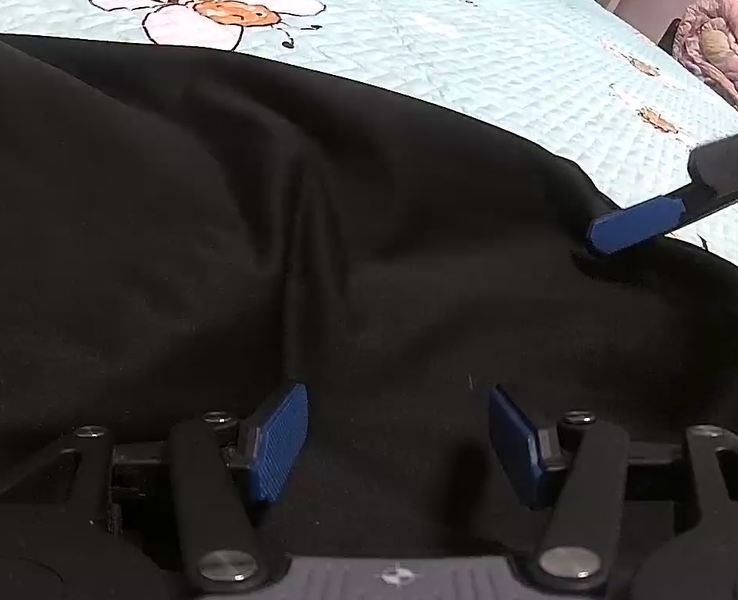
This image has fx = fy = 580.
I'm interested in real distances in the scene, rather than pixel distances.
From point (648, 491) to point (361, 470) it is 0.073 m.
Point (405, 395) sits 0.163 m from the camera.
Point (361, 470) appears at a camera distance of 0.143 m.
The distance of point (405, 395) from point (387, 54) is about 0.308 m.
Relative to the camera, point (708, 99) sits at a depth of 0.956 m.
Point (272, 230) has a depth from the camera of 0.185 m.
